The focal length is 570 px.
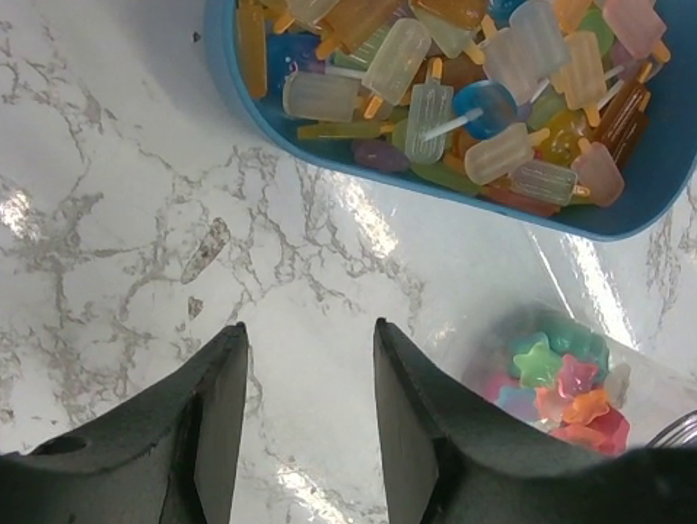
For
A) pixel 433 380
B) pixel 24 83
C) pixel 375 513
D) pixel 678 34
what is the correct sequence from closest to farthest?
pixel 433 380, pixel 24 83, pixel 678 34, pixel 375 513

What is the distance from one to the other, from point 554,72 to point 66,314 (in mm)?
194

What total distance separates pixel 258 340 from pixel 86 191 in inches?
3.31

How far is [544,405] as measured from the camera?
0.847 feet

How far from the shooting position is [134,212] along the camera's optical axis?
0.615 ft

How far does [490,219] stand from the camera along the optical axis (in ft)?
0.820

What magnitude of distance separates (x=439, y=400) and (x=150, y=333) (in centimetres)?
14.0

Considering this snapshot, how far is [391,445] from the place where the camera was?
0.374 feet

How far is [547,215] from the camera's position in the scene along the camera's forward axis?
0.235 metres

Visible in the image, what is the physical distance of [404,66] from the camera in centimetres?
19.2

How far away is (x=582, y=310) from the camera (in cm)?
29.2

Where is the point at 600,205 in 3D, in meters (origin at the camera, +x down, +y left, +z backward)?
(-0.023, -0.103, -0.240)

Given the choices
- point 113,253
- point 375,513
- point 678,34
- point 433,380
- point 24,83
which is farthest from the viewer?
point 375,513

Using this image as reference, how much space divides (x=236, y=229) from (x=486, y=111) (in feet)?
0.321

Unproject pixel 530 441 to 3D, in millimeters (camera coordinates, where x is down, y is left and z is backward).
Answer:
(23, -24, -75)

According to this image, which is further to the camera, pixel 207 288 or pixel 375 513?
pixel 375 513

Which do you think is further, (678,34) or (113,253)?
(678,34)

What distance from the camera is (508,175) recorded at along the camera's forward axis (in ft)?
0.729

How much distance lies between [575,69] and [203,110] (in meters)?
0.139

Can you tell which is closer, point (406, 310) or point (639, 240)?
point (406, 310)

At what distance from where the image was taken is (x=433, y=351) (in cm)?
26.0

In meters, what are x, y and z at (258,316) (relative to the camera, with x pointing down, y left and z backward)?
(0.021, 0.035, -0.218)

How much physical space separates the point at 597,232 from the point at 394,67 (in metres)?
0.100
